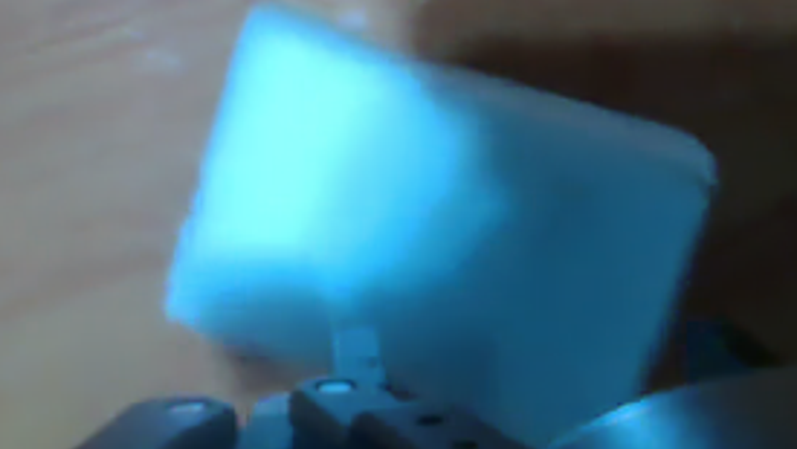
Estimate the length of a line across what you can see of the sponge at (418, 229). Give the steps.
Actual size ~ 9.6 cm
Edges: (203, 162), (670, 308)
Size in pixels = sqrt((670 - 203)**2 + (308 - 162)**2) = 489 px
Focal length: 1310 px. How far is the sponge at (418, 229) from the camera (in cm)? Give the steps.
Depth = focal length * actual size / size in pixels = 1310 * 9.6 / 489 = 25.7 cm
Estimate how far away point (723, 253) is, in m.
0.283
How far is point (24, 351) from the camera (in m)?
0.293
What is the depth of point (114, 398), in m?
0.293
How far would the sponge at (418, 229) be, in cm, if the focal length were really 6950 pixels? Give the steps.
Depth = focal length * actual size / size in pixels = 6950 * 9.6 / 489 = 136.4 cm
